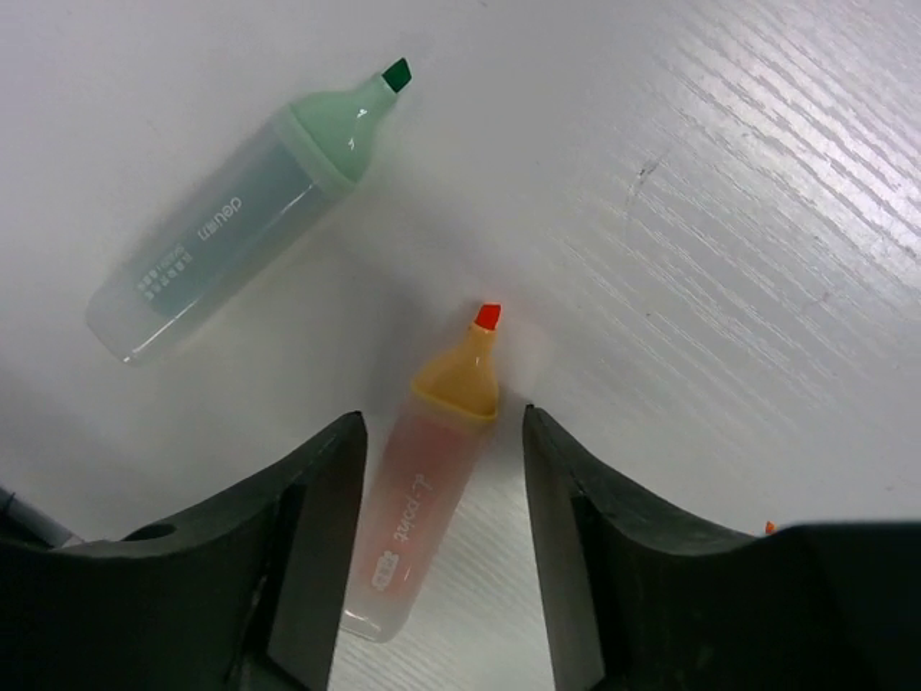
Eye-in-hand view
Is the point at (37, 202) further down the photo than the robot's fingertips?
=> No.
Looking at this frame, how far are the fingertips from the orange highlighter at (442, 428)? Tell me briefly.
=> 8 mm.
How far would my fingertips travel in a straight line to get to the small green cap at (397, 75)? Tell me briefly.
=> About 84 mm straight-line.
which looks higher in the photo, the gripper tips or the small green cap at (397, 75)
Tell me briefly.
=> In the photo, the small green cap at (397, 75) appears higher than the gripper tips.
